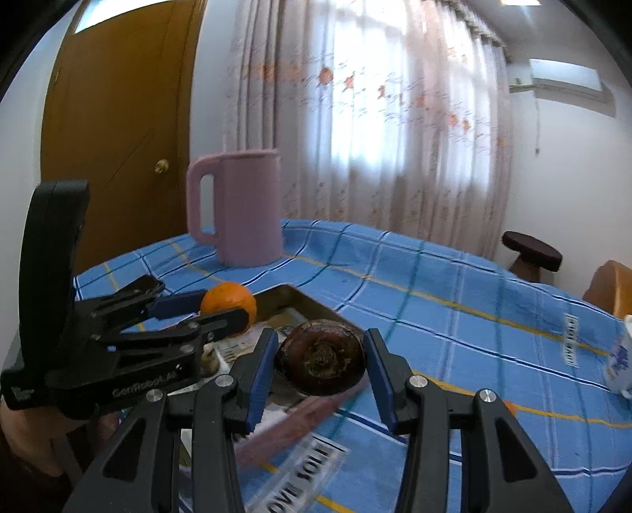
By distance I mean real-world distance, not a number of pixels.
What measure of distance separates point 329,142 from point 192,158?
24.48 inches

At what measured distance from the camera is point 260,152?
363 mm

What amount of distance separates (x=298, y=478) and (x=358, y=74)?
1404 mm

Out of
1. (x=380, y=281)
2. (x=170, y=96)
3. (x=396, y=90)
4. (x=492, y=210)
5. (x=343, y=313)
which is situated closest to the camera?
(x=343, y=313)

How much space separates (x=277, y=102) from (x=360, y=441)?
1124 mm

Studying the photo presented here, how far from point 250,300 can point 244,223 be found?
26.3 centimetres

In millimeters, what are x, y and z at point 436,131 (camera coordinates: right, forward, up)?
(724, 1182, 863)

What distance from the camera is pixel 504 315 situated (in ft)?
0.948

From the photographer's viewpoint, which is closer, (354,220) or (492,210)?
(354,220)

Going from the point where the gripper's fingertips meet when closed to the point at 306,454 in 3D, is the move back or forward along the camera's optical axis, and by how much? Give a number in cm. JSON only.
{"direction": "forward", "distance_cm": 2.0}

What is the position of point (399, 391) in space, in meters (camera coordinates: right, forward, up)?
(0.027, 0.070, -0.040)

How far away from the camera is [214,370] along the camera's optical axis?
0.688ft

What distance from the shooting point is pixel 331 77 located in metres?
0.841

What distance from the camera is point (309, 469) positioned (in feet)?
0.449

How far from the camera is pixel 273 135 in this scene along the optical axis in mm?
907

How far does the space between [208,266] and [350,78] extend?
111.5 cm

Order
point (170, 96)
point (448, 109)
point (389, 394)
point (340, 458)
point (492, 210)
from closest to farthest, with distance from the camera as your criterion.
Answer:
point (389, 394)
point (340, 458)
point (170, 96)
point (448, 109)
point (492, 210)

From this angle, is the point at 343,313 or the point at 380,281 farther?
the point at 380,281

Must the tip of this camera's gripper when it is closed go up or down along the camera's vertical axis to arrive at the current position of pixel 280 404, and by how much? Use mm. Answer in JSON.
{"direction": "down", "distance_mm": 82}

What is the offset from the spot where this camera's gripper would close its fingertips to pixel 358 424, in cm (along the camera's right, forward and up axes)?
(3.3, 4.7, -9.4)

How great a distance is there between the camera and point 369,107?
1020mm

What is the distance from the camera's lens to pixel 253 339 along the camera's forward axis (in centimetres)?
26.6

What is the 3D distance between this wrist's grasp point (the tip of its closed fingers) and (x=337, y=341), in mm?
26

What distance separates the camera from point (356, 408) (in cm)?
19.2

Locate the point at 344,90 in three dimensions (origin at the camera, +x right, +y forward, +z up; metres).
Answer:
(0.125, 0.925, 0.873)

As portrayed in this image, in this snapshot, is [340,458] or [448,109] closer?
[340,458]

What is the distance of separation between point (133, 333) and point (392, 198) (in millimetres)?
1407
